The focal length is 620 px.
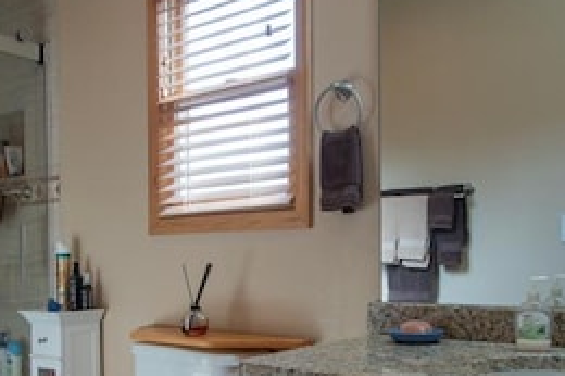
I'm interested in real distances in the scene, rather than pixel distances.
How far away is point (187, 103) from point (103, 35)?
1.83ft

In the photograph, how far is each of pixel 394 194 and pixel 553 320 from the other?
52 cm

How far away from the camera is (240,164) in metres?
2.05

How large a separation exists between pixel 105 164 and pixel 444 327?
149cm

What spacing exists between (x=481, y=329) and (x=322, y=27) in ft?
3.17

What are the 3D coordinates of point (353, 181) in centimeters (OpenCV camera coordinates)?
(20, -1, 169)

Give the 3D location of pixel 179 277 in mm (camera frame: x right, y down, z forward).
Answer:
(-354, 322, 2156)

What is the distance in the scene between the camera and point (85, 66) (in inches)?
102

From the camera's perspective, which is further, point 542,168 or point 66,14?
point 66,14

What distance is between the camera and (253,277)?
1946 mm

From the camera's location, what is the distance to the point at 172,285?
217cm

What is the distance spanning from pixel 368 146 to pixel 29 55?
1715 millimetres

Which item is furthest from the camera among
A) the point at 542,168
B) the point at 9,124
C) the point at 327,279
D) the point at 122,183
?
the point at 9,124

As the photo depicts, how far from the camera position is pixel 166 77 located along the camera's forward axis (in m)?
2.31

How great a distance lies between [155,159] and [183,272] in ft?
1.39

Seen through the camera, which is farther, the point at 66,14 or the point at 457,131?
the point at 66,14

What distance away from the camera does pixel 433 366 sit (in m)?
1.15

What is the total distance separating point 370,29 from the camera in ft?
5.86

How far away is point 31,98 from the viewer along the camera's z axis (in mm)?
2795

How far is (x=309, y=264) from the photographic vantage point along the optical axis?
1821 millimetres

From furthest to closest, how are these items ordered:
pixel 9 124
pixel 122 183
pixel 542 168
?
pixel 9 124
pixel 122 183
pixel 542 168

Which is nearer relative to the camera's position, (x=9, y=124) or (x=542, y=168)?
(x=542, y=168)

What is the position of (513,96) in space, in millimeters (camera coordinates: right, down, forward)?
(578, -215, 1570)
